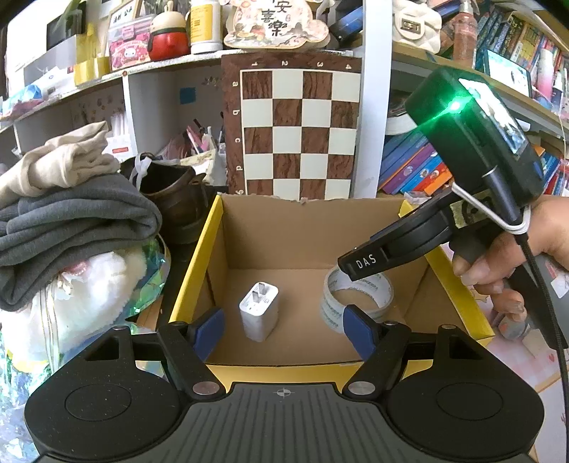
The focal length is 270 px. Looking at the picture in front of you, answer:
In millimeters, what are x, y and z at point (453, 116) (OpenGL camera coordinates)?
(74, 58, -90)

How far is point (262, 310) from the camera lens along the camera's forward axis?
0.839ft

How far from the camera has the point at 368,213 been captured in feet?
1.067

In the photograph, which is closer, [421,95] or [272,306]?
[421,95]

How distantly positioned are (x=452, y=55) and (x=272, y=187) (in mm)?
423

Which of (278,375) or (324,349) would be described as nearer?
(278,375)

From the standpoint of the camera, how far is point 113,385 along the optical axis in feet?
0.173

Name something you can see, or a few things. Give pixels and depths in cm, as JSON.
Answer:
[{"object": "cardboard box", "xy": [306, 228], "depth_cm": 33.7}, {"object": "chessboard", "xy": [295, 132], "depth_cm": 26.9}, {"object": "white charger", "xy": [259, 310], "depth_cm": 25.7}, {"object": "brown shoe", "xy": [171, 199], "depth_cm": 30.1}]

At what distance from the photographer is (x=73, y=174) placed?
0.170 metres

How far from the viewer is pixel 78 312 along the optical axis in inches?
7.04

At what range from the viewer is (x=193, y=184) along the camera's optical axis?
30.9 centimetres

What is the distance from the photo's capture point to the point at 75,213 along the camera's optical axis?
17.6cm

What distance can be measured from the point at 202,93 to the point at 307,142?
475 millimetres

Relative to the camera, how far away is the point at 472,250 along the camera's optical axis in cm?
13.1

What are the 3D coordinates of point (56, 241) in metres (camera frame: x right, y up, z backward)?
(-0.198, 0.004, -0.166)

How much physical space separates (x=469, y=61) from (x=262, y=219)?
0.456 metres

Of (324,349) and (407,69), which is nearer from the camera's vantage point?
(324,349)

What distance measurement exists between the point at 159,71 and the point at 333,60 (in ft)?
1.422
